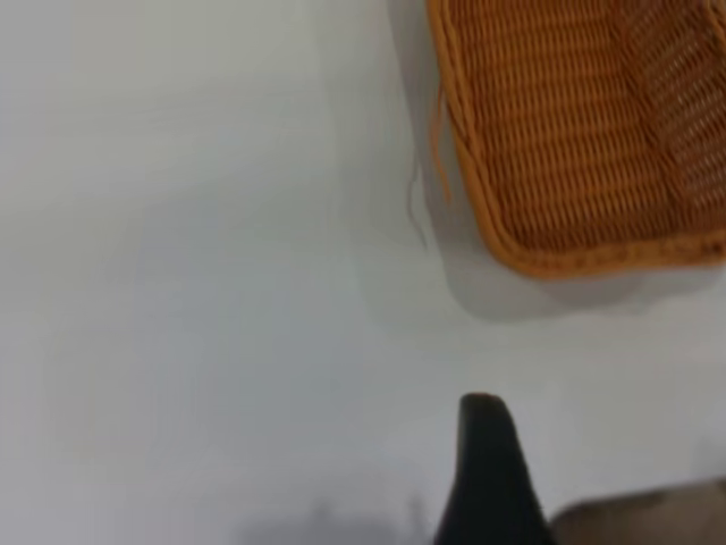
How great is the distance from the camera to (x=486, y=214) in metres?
0.43

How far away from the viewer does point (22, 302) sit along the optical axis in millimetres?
492

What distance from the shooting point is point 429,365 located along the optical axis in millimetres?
482

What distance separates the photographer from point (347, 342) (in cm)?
48.6

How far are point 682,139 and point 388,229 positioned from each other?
0.23 metres

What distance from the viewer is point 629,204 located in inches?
20.35

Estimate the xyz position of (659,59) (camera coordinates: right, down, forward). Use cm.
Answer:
(22.1, -17.0, 53.8)

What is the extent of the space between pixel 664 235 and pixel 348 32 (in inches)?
11.41

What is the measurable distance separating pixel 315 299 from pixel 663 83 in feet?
1.02

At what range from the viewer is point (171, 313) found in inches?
19.32

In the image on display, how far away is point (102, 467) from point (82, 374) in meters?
0.07

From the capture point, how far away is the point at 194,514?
452 mm

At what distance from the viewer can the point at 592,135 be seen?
0.53 meters

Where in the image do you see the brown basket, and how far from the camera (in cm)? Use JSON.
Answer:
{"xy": [580, 126], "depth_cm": 53.7}

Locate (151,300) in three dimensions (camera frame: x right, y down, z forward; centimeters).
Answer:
(-15.5, 1.4, 49.4)
